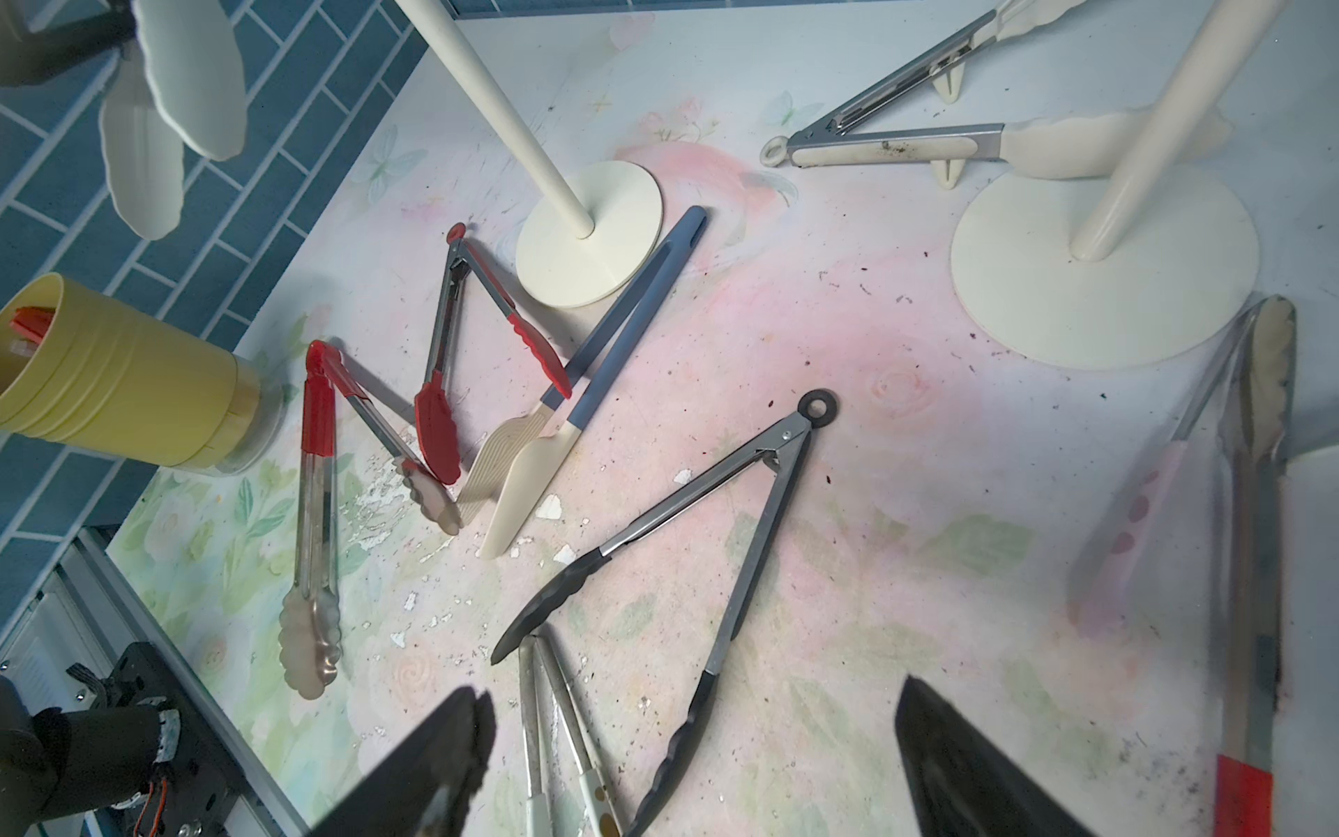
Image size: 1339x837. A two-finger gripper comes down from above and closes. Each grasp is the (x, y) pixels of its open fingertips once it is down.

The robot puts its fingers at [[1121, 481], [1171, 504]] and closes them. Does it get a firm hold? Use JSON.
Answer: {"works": true}

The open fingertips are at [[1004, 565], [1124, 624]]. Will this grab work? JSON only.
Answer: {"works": false, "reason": "off_balance"}

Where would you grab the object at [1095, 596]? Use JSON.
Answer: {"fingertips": [[1114, 473], [1183, 504]]}

